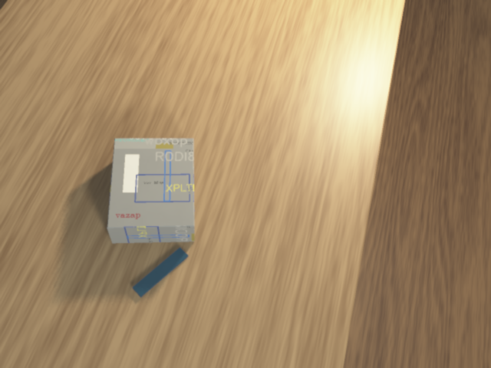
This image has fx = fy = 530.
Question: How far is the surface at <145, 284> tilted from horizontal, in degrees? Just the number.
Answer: 1

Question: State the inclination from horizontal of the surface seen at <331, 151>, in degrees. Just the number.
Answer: 0

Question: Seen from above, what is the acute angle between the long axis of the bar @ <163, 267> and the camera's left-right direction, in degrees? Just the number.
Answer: 45

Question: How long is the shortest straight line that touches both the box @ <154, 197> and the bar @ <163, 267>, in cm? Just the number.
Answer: 0.8

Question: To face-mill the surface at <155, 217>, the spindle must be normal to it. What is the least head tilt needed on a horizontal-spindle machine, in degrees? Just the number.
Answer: 90

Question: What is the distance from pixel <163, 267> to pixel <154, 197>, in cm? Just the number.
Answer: 7.9

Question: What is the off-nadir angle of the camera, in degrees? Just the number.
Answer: 31

